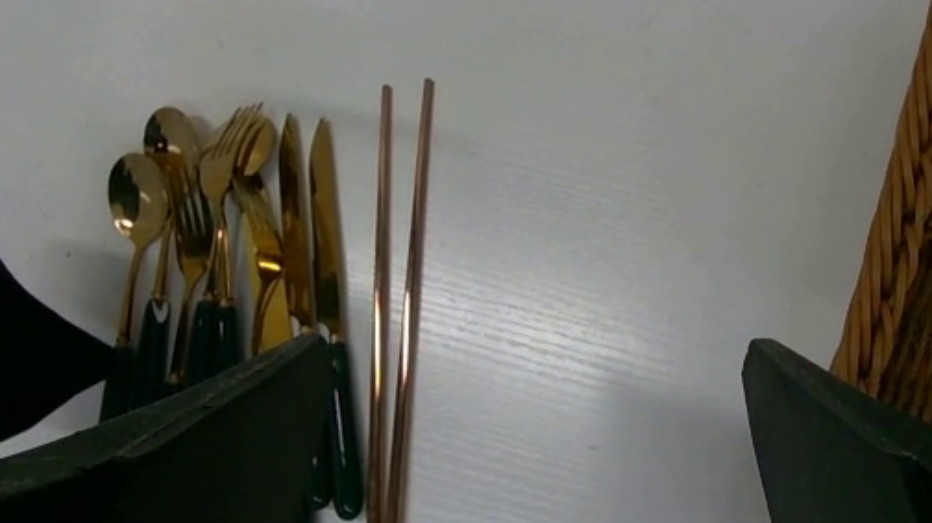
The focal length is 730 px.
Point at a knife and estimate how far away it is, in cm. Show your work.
Location: (326, 200)
Opposite edges: (317, 127), (349, 517)
Apparent span = sqrt((349 - 317)^2 + (517 - 127)^2) = 391 px
Physical span ≈ 19.1 cm
Distance = focal length * physical span / apparent span = 730 * 19.1 / 391 = 35.7 cm
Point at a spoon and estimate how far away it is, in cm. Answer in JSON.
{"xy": [135, 182], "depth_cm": 37.0}
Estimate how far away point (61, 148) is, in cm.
40.8
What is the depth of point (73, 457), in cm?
8.4
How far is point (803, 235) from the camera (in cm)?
30.9
